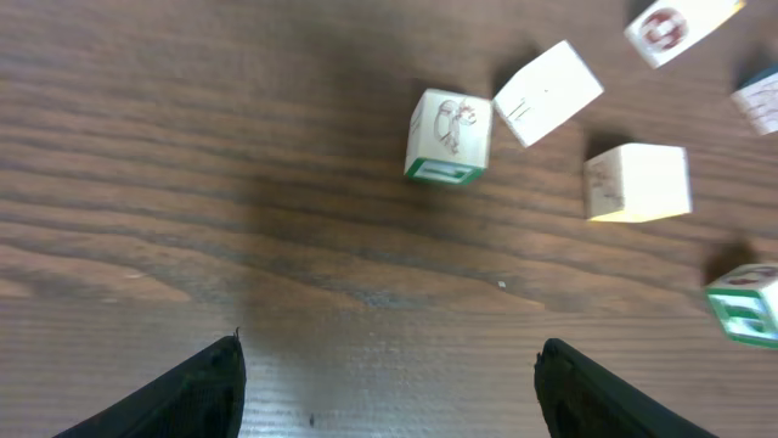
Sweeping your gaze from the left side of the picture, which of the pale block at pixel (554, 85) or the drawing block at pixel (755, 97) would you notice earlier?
the pale block
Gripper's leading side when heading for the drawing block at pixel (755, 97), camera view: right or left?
right
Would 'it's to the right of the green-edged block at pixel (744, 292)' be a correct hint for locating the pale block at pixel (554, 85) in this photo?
no
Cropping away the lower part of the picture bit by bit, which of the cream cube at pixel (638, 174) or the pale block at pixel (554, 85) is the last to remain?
the pale block
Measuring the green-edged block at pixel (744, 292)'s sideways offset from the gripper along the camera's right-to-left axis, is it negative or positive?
negative
